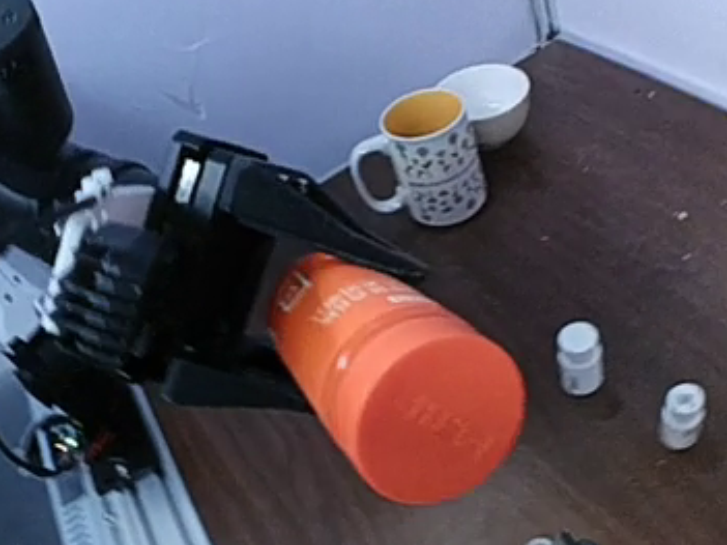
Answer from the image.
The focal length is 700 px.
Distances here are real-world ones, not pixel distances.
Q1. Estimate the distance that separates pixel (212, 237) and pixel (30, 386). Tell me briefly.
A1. My estimate is 17.2 inches.

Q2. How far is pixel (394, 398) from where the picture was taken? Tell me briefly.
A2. I'd estimate 7.0 inches.

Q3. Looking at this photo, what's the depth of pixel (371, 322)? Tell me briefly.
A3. Maybe 7.8 inches.

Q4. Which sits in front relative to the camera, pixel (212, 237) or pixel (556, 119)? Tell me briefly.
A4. Pixel (212, 237).

